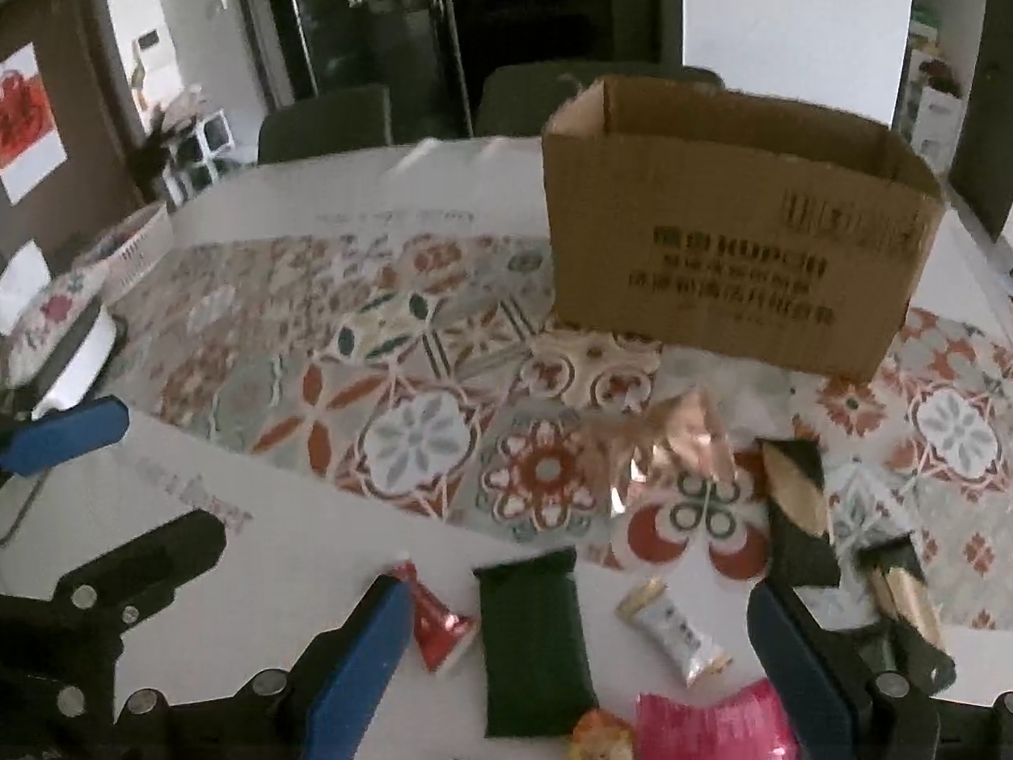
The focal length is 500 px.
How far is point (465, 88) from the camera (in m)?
1.335
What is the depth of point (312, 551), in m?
0.259
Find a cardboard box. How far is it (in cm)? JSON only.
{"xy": [723, 221], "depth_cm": 24.8}
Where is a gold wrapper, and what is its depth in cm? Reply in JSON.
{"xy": [634, 455], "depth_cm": 24.7}
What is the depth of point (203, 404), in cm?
34.4
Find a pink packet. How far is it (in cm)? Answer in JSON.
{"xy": [692, 754], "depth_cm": 16.9}
